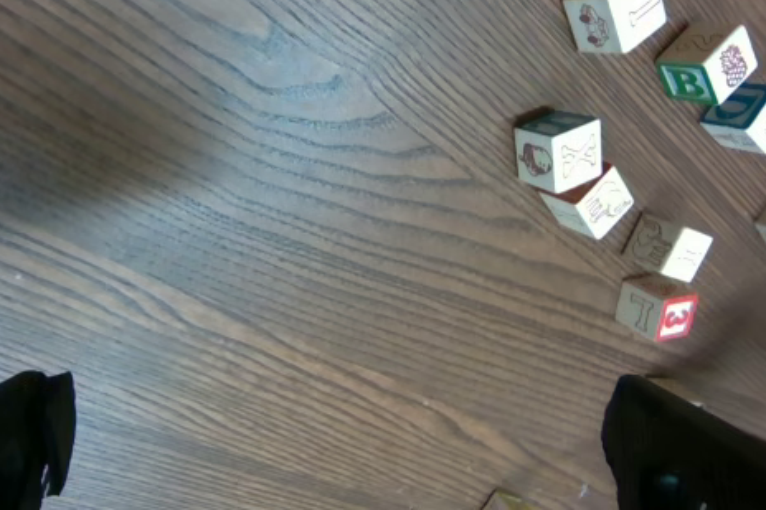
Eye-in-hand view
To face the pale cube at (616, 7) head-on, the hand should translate 14 cm to the right and 5 cm up.
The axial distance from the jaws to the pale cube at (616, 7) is 20 cm.
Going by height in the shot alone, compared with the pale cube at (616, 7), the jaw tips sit lower.
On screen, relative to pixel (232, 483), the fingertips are higher.
